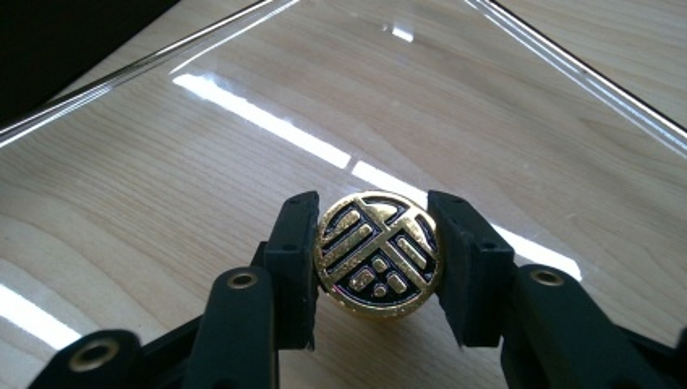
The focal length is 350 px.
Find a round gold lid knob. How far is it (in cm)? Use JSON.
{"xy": [378, 258], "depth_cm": 8.5}
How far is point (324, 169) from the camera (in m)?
0.150
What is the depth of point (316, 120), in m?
0.163
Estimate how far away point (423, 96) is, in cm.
17.2
